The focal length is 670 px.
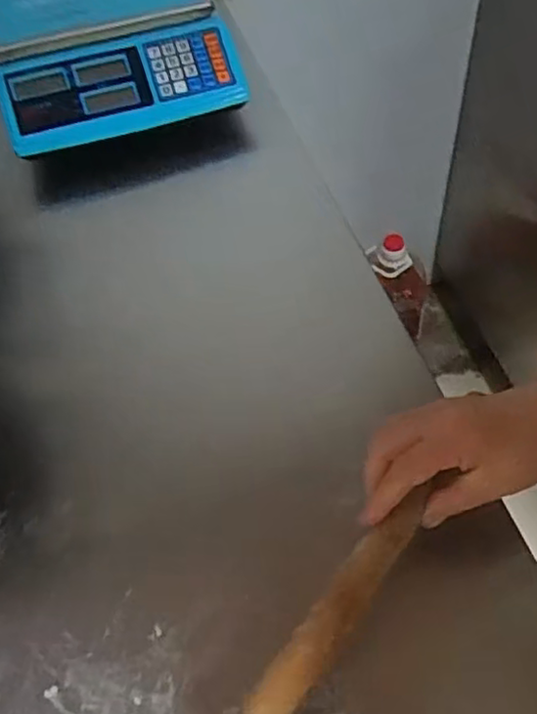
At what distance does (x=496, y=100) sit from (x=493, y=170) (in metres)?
0.210

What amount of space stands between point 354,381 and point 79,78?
0.485 metres

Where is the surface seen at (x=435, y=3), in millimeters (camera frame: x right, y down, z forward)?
(262, -556, 1033)

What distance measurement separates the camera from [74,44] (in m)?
0.799

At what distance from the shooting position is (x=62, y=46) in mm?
799

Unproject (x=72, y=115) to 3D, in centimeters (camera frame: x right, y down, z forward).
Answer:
(-22.9, -28.3, 79.0)

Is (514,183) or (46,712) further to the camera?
(514,183)

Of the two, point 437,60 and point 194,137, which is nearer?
point 194,137

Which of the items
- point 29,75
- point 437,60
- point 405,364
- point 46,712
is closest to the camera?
point 46,712

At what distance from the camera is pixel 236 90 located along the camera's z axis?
2.694ft

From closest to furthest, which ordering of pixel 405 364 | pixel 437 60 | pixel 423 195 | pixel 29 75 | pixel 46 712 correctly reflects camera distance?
pixel 46 712 < pixel 405 364 < pixel 29 75 < pixel 437 60 < pixel 423 195

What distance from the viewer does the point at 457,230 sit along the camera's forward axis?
1.655 m

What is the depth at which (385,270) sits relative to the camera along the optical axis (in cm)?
149.9

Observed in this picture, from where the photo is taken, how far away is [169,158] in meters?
0.853

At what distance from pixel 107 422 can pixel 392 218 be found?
3.573ft

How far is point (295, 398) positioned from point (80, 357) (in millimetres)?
221

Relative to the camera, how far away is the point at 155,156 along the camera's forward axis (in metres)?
0.841

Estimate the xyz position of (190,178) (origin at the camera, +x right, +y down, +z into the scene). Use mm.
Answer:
(-102, -234, 876)

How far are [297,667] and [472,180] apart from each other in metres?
1.365

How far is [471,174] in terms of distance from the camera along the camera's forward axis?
151.3 cm

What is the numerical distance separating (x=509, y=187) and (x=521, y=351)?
1.854ft

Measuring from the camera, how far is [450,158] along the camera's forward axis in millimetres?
1450

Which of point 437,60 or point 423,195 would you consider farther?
point 423,195
